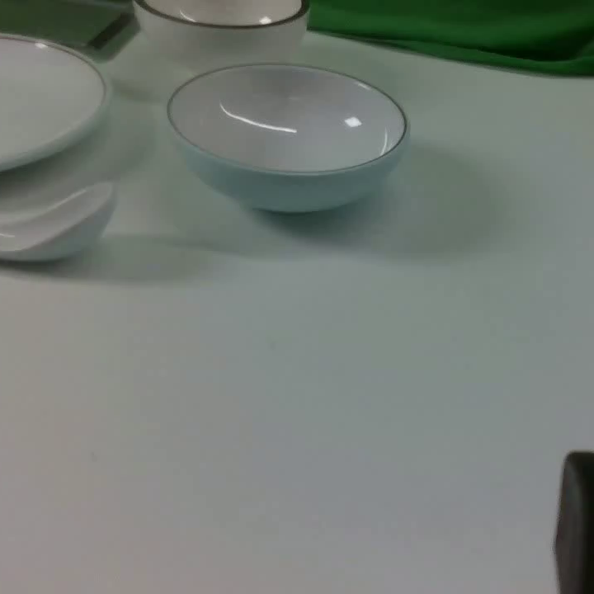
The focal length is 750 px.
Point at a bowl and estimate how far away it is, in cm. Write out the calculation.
Location: (214, 34)
Edge pixels: (146, 35), (302, 35)
Size in the image = 302 - 146 = 156 px
Real size ≈ 9.7 cm
Depth = focal length × real size / size in the image = 750 × 9.7 / 156 = 46.6 cm
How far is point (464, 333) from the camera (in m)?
0.34
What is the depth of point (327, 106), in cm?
46.7
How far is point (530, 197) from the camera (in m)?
0.44
